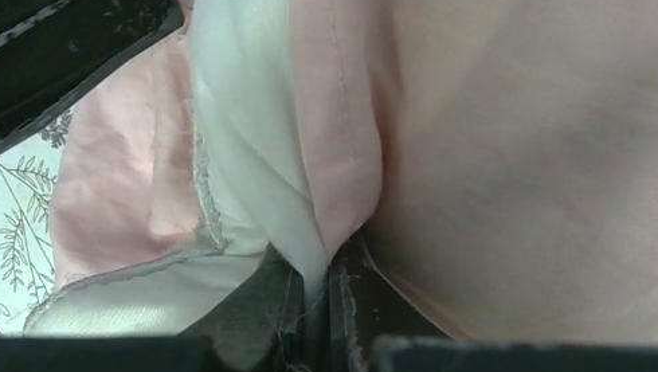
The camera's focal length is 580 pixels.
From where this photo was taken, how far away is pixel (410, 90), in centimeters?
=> 17 centimeters
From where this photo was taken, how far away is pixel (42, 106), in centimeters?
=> 16 centimeters
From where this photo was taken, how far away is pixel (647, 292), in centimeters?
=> 17 centimeters
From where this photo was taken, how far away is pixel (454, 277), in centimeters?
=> 18 centimeters
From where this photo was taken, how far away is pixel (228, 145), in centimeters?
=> 14 centimeters
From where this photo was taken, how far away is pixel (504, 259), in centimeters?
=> 17 centimeters
